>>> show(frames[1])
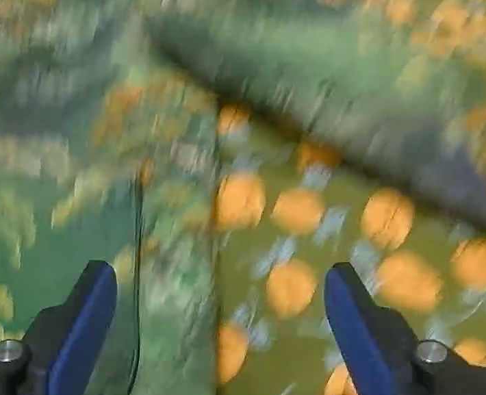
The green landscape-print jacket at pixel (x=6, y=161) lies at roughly 0.256m from the camera.
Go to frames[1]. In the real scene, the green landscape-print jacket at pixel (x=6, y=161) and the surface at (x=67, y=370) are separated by 0.226m, point to point.
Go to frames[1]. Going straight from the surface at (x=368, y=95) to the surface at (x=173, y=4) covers 0.203m.
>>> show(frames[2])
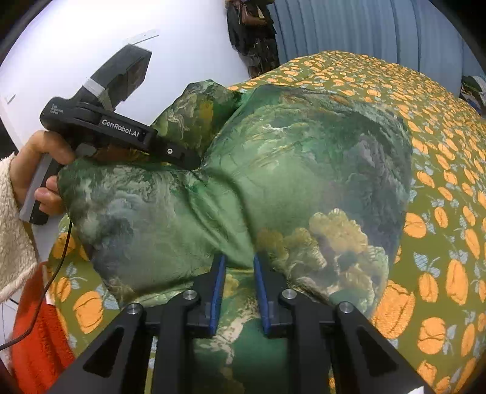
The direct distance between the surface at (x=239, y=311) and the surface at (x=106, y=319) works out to 0.163m.
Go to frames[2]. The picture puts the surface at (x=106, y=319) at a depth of 0.135m.
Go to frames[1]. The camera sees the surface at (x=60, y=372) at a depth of 0.074m.
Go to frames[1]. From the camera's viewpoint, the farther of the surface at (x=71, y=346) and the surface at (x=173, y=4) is the surface at (x=173, y=4).
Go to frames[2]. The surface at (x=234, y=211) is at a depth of 0.118m.
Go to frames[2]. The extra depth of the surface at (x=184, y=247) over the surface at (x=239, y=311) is 0.027m.
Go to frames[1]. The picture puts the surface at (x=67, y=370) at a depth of 0.078m.
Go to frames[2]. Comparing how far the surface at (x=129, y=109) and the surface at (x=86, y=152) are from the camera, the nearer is the surface at (x=86, y=152).
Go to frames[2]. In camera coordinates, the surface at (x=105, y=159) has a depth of 0.114m.
